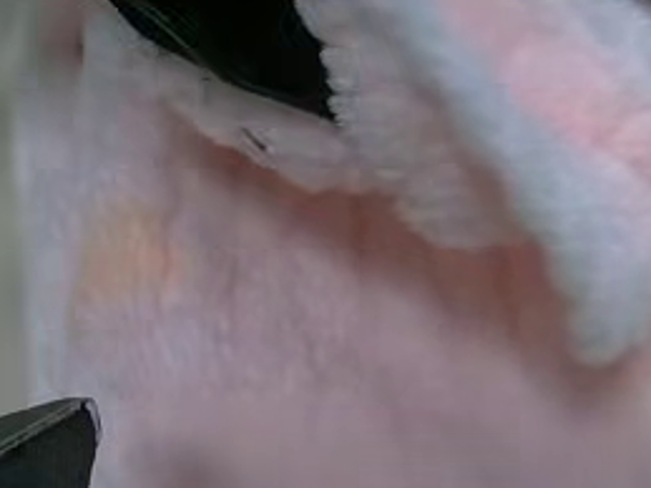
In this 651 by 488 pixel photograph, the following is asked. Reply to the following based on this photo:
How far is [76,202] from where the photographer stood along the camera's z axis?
0.174 m

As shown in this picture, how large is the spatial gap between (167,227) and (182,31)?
0.217ft

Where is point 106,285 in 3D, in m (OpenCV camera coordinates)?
(-0.035, 0.007, 0.160)

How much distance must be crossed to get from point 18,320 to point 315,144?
0.219ft

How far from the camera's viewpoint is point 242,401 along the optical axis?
149mm

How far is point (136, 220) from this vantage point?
0.556 ft

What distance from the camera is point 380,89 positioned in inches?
4.05

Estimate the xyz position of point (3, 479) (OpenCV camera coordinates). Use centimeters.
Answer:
(-2.6, 1.9, 7.8)

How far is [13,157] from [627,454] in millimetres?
119

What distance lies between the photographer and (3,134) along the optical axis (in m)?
0.188

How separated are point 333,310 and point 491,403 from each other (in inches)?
1.15

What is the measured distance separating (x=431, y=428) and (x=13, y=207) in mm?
82

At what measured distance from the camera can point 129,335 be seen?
154 mm

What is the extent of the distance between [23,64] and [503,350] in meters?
0.111

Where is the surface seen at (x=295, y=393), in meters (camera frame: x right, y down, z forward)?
(-0.005, 0.023, 0.151)

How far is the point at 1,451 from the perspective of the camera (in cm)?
7.8

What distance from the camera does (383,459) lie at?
0.147 metres

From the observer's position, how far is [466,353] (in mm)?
158
